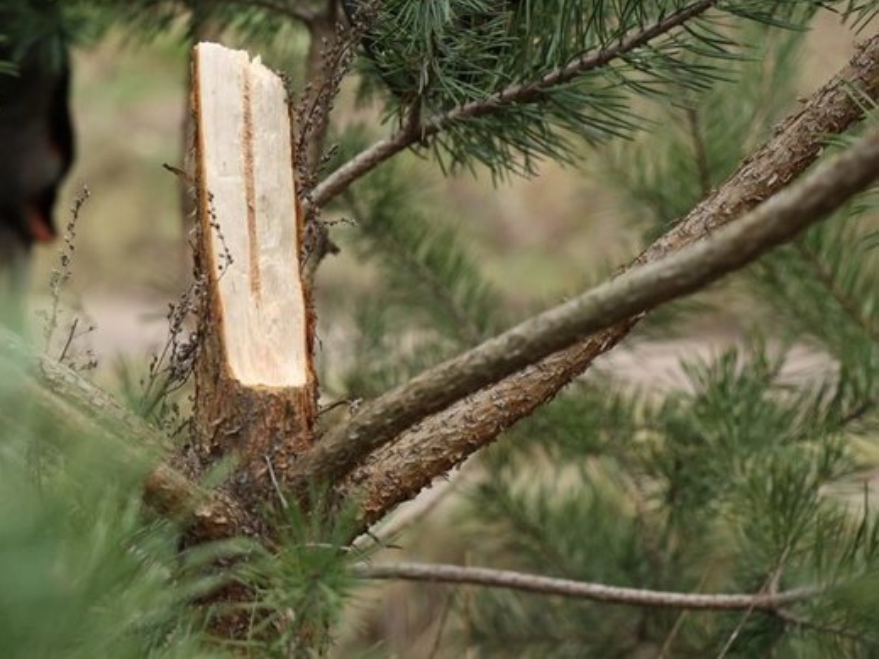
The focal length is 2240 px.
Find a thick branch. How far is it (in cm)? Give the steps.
Position in the image: (564, 366)
Edges: (361, 519), (874, 71)
Apparent size = √((874 − 361)² + (519 − 71)²) = 681 px
Actual size ≈ 24.9 cm
Distance = focal length × actual size ÷ apparent size = 2240 × 24.9 ÷ 681 = 81.9 cm
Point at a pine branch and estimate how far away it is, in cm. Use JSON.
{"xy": [544, 82], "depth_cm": 88.9}
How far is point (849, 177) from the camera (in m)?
0.642
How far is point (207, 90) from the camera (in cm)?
87.1
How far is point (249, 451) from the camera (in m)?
0.803
